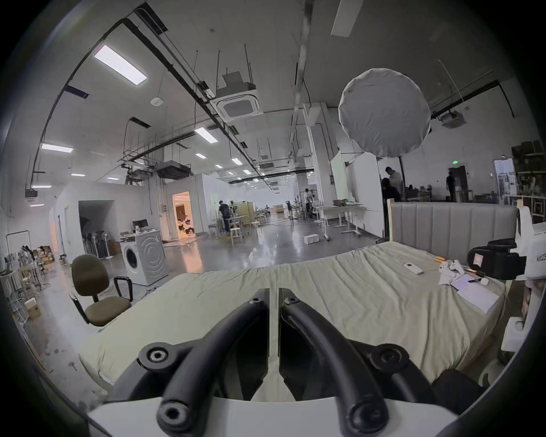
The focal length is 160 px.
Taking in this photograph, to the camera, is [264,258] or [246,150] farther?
[246,150]

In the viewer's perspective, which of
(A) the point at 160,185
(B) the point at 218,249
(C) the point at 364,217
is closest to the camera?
(C) the point at 364,217

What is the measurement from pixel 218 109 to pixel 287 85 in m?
3.285

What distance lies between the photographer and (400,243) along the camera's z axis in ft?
3.583

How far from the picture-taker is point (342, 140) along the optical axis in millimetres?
6361

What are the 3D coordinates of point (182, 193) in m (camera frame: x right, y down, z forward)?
(-4.413, -1.239, 7.001)

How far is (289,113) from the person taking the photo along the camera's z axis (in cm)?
626.8

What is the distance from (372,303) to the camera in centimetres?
55.3

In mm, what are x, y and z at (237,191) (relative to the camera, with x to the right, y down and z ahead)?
(-1822, -1423, 8069)

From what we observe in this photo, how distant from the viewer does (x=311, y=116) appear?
4.168m

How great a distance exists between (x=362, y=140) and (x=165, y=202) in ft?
27.299

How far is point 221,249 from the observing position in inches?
169.87

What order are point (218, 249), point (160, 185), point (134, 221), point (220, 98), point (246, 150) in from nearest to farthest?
1. point (220, 98)
2. point (218, 249)
3. point (134, 221)
4. point (160, 185)
5. point (246, 150)

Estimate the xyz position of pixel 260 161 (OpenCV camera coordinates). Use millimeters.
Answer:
(-692, -3078, 8315)

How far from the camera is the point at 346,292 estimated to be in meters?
0.693

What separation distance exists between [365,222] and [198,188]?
6.815m

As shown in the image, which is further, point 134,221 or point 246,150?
point 246,150

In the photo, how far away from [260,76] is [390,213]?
549.4 cm

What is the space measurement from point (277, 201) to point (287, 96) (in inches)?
188.94

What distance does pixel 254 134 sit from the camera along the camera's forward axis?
296.91 inches

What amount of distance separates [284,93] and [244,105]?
10.363ft

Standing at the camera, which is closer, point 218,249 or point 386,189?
point 386,189

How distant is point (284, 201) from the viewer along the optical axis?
794.5cm
